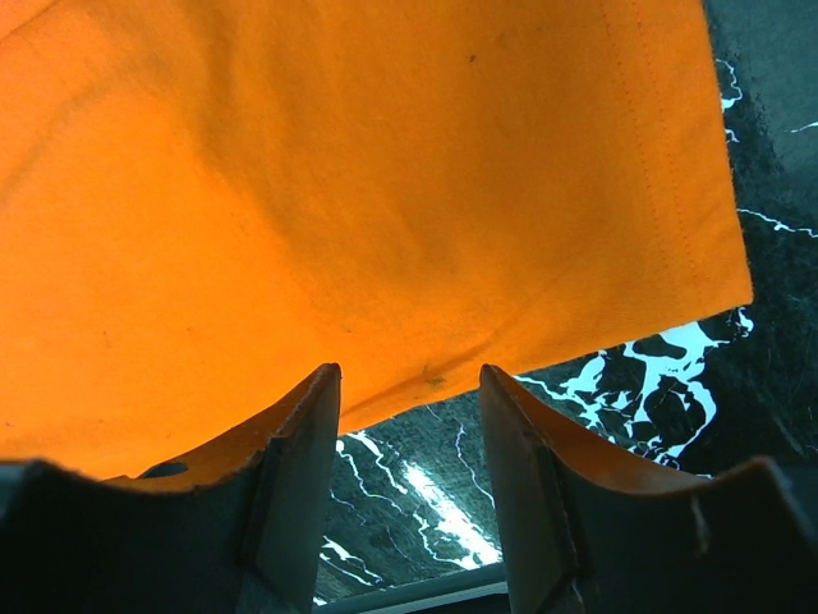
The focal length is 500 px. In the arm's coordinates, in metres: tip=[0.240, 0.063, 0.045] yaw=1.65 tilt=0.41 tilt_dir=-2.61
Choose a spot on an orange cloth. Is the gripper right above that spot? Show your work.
Orange cloth: pixel (410, 192)
Spot straight below the gripper: (428, 319)
Offset right in the picture ≈ -0.005 m
Offset up in the picture ≈ 0.047 m
Picture right, in the arm's axes = (cos(yaw), sin(yaw)) = (cos(1.65), sin(1.65)) = (-0.079, 0.997)
Picture up, in the arm's axes = (-sin(yaw), cos(yaw)) = (-0.997, -0.079)
Move = offset right × picture right + offset up × picture up = -0.005 × (-0.079, 0.997) + 0.047 × (-0.997, -0.079) = (-0.046, -0.009) m
New position = tip + move = (0.240, 0.063) + (-0.046, -0.009) = (0.194, 0.054) m
Distance to move = √((-0.046)² + (-0.009)²) = 0.047 m
Lined up (within 0.02 m)? 0.047 ≥ 0.02, so no
